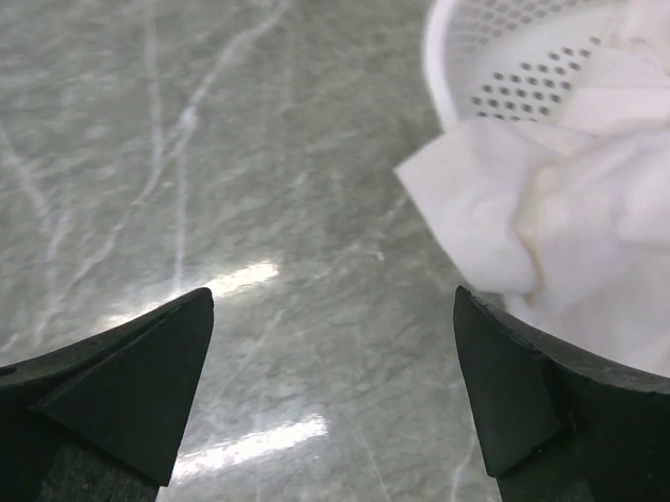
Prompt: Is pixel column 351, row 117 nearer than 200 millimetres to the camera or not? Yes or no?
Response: No

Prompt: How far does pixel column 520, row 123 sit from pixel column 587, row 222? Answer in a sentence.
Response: It comes to 87 millimetres.

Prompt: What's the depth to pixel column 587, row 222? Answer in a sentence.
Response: The depth is 213 millimetres.

